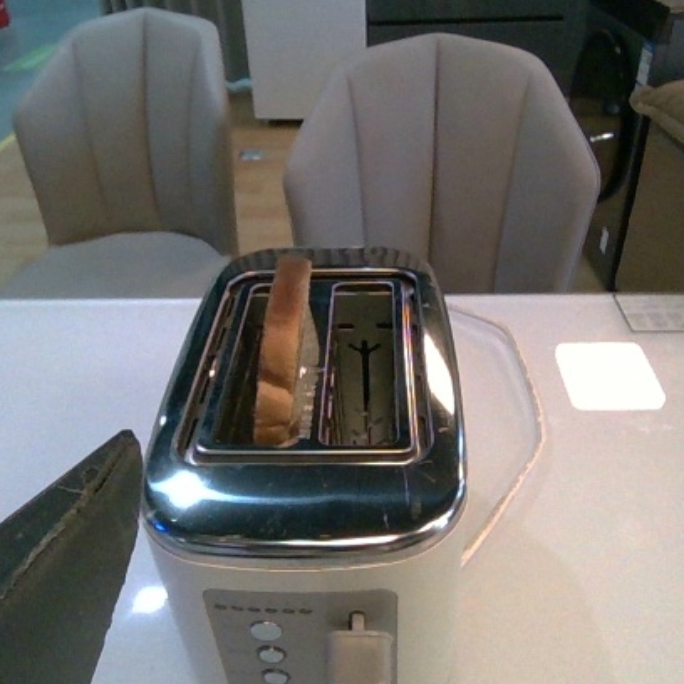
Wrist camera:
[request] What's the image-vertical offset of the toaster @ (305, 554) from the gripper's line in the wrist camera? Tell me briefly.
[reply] About 15 cm down.
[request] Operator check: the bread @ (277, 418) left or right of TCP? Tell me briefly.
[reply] Easy: left.
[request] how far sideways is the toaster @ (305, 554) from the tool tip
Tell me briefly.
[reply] About 3 cm to the left, I think.
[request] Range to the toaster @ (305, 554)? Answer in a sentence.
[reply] The toaster @ (305, 554) sits about 27 cm away.
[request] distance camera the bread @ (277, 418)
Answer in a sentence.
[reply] The bread @ (277, 418) sits about 33 cm away.
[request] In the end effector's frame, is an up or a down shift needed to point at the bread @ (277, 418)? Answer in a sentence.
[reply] Move down.
